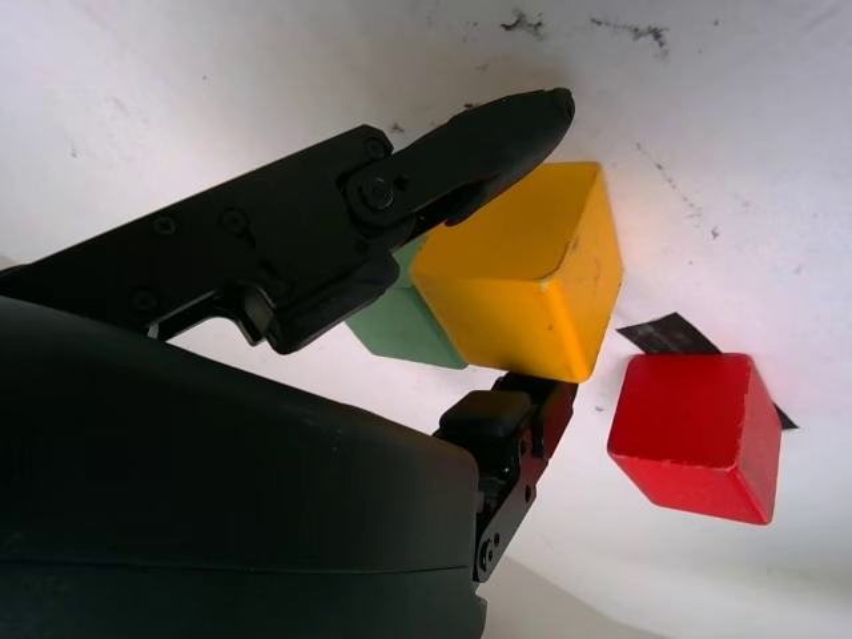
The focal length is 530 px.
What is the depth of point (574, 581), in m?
0.771
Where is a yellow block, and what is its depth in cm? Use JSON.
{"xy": [519, 282], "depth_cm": 13.5}
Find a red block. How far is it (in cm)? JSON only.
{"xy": [696, 425], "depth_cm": 18.6}
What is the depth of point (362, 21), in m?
0.147
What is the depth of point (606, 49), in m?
0.124
